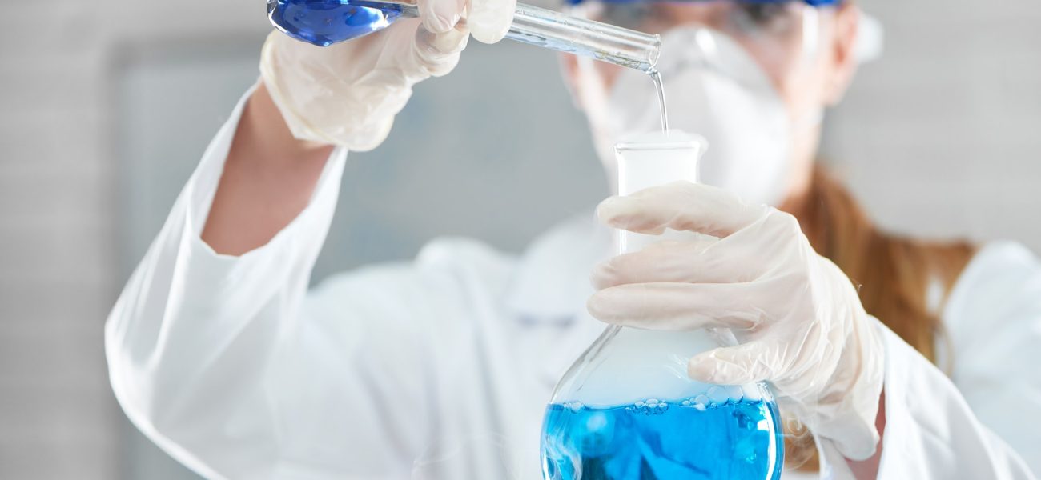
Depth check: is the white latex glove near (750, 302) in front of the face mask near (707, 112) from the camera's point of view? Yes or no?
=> yes
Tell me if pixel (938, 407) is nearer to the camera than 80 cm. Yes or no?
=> yes
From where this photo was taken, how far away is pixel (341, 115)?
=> 59.2 cm
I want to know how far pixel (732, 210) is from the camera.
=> 53.9 cm
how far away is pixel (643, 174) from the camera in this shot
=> 53.2 cm
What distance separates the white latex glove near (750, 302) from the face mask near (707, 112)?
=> 27.0 cm
